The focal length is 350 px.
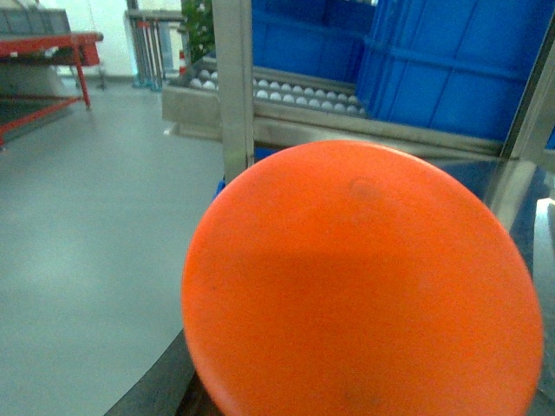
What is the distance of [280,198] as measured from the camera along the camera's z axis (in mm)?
71

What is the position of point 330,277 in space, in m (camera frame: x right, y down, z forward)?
(0.009, 0.012, 0.066)

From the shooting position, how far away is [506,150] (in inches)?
30.50

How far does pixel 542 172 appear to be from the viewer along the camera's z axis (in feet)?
2.34

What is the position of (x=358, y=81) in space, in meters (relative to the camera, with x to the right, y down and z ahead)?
(0.223, -0.396, 1.032)

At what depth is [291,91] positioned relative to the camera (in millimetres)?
1058

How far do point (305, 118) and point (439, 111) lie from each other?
0.32 metres

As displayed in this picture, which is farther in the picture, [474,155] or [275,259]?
[474,155]

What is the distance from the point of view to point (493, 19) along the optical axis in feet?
2.33

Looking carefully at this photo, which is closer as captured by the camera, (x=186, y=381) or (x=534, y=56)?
(x=186, y=381)

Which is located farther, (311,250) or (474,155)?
(474,155)

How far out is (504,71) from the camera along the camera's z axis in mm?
748

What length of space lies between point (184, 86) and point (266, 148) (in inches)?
10.57

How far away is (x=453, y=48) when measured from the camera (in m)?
0.74

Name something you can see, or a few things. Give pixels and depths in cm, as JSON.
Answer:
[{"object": "orange disc", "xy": [364, 287], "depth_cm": 6.6}]

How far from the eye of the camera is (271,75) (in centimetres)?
114.2

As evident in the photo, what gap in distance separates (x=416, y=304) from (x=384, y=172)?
2.7 cm

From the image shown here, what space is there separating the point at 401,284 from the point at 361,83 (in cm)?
103.3
